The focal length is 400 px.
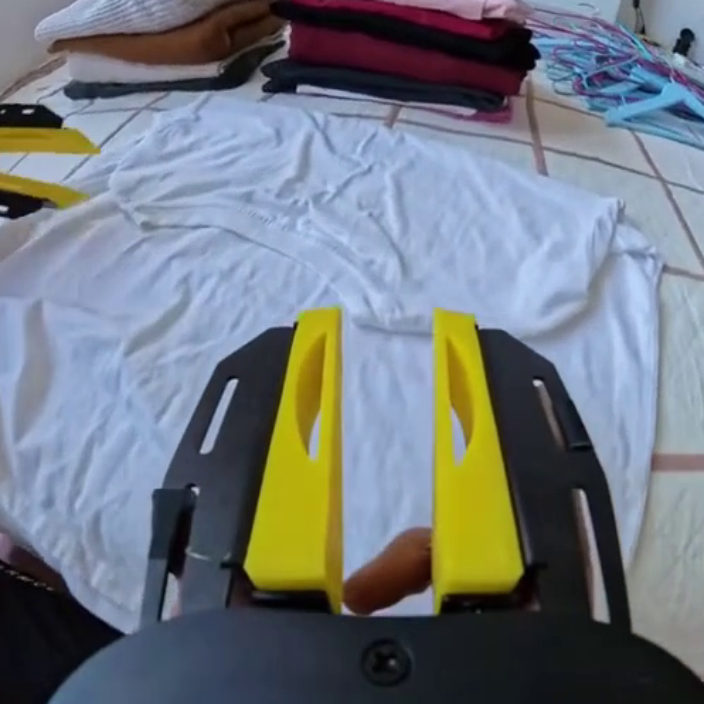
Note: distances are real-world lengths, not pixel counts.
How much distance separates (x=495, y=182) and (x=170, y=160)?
1.197 feet

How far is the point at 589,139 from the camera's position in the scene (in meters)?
0.48

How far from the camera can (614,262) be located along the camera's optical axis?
0.33 metres

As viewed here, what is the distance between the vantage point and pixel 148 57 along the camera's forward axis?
1.655 feet

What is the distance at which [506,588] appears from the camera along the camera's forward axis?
5.6 centimetres

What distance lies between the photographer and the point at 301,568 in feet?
0.20

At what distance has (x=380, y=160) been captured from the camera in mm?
402

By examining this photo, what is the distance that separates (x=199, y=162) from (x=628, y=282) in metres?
0.46

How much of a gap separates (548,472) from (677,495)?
0.24 m

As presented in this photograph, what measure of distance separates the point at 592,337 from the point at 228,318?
0.28m

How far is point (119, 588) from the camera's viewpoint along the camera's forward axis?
0.21 m

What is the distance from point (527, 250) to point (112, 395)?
35.3 centimetres

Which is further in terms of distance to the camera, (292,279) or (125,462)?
(292,279)

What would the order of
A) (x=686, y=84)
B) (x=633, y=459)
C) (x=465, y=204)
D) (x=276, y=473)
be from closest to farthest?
(x=276, y=473)
(x=633, y=459)
(x=465, y=204)
(x=686, y=84)

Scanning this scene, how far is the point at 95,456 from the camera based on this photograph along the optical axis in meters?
0.23

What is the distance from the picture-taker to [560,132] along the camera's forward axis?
48.4 cm

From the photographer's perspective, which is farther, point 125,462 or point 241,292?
point 241,292

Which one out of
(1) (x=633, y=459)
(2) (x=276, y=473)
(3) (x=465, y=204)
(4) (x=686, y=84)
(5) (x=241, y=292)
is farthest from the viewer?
(4) (x=686, y=84)

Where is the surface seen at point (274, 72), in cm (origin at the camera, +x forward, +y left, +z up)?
(50.4, 12.4, 41.0)

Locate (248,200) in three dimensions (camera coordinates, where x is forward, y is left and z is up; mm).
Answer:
(355, 99, 142)

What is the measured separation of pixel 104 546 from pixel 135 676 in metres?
0.23

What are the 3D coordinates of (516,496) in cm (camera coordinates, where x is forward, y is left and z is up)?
(6.8, -3.1, -2.7)

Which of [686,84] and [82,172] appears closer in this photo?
[82,172]
